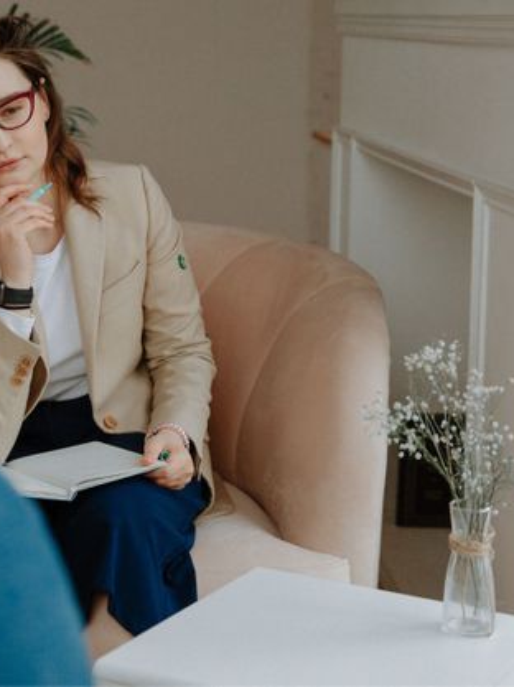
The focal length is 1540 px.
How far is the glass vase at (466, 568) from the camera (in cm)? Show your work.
Edge pixels: (470, 506), (470, 637)
Physical size ~ 15.0 cm
Size in the image = 637 - 506 = 131 px
Distance from the camera = focal length * physical size / size in the image = 1540 * 15.0 / 131 = 176.3 cm
